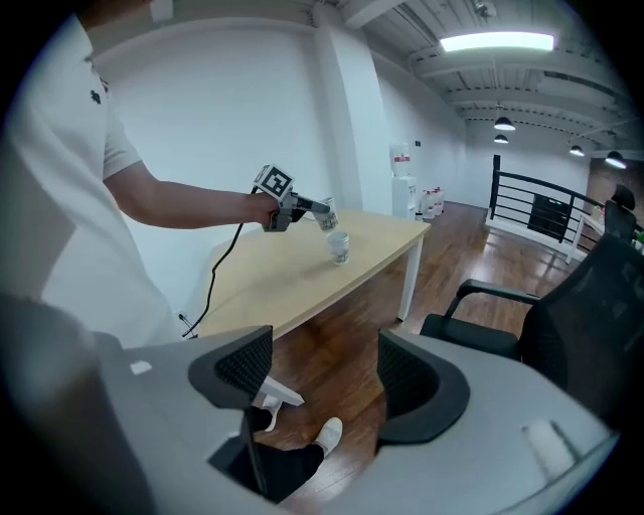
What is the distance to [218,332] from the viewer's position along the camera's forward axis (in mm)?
350

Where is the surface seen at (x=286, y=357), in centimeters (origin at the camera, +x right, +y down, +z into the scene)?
(-26.2, 72.6, 95.1)

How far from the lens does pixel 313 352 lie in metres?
0.959

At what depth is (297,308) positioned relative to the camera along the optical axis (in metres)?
0.390

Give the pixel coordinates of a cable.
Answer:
(213,277)

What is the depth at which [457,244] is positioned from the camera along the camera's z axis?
1567 millimetres

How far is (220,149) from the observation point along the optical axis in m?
0.815

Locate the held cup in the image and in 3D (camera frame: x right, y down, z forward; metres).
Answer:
[324, 217], at (0.004, -0.103, 0.404)

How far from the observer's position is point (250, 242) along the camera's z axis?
2.932ft

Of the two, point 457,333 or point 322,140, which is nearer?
point 457,333

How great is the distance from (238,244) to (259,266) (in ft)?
1.371

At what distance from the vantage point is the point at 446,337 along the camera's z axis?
1.514ft

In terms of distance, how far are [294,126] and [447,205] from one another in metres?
3.425

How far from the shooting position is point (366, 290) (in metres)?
1.340

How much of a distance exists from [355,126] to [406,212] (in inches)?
47.14

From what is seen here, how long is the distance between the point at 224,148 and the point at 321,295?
1.176 meters

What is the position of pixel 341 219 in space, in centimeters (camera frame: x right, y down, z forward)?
(11.4, -22.2, 92.1)

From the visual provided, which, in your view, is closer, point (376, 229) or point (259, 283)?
point (259, 283)

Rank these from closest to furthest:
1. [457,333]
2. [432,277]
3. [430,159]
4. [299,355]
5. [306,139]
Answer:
[457,333] → [299,355] → [306,139] → [432,277] → [430,159]
